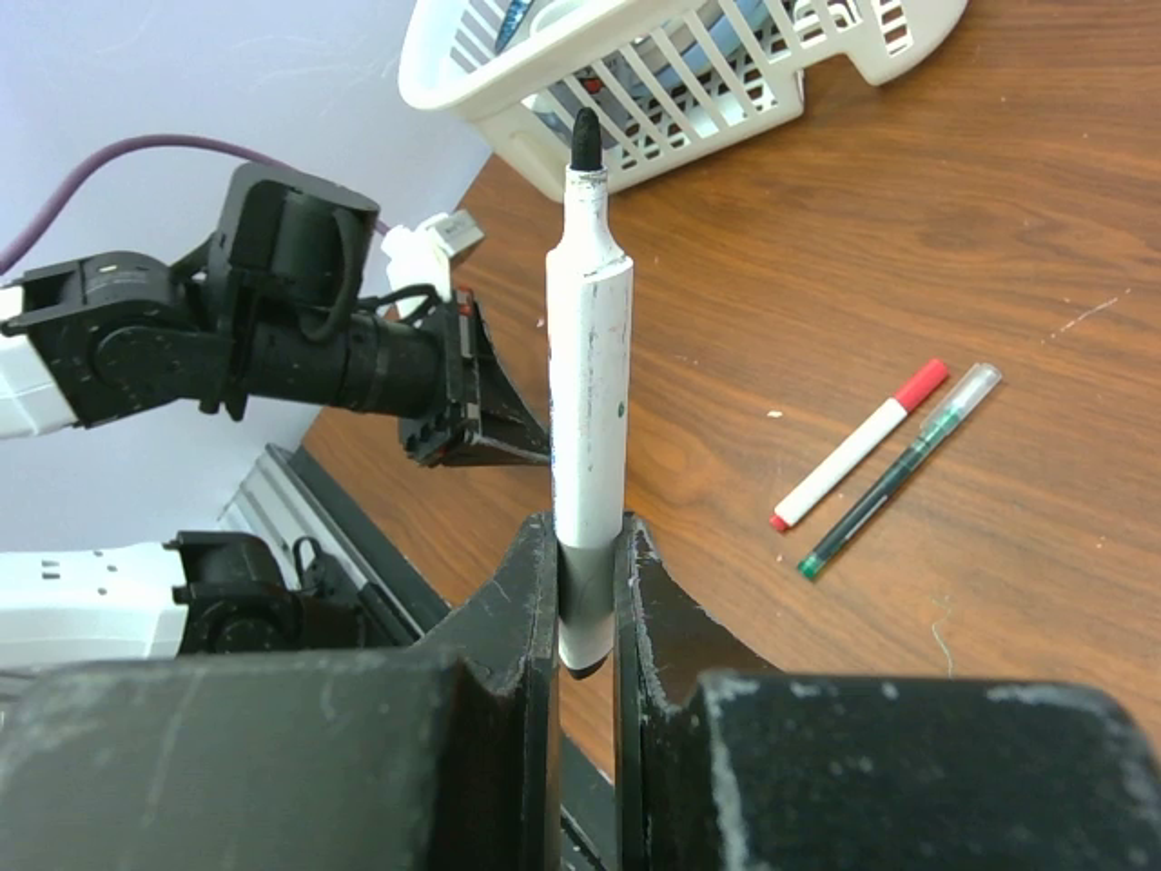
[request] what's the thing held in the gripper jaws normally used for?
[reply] Writing or drawing
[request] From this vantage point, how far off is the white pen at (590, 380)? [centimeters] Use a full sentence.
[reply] The camera's distance to the white pen at (590, 380) comes out to 10.8 centimetres.
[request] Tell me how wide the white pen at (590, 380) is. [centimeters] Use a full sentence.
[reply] To grasp the white pen at (590, 380), the gripper must open about 1.2 centimetres.
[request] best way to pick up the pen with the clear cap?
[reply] Close the jaws across the middle of its barrel and lift gently so it doesn't roll or pull out of its cap.
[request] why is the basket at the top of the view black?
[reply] It's not black, it's white.
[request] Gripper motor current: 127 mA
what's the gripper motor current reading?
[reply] 127 mA
